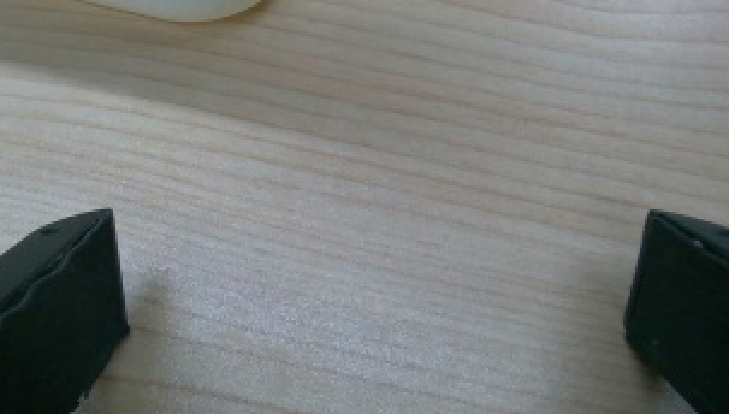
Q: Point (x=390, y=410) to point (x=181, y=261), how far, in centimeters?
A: It's about 4.8 centimeters.
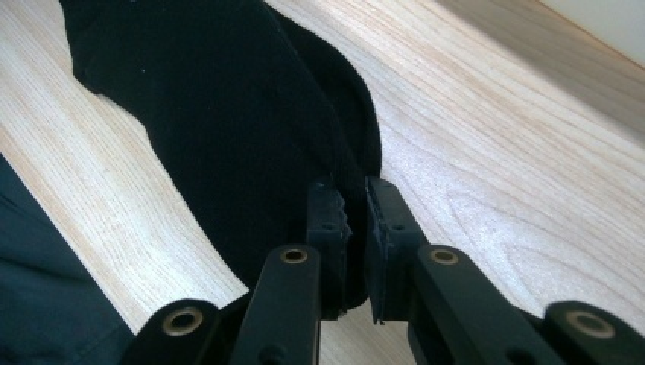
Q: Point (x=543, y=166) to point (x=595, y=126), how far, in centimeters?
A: It's about 2.4 centimeters.
